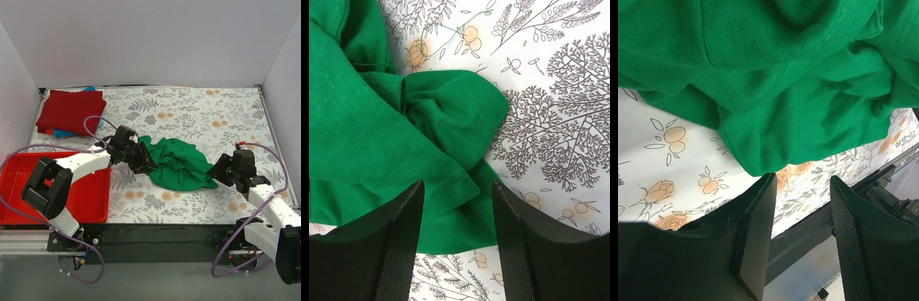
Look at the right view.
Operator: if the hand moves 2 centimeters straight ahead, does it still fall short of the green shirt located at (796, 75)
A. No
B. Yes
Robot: B. Yes
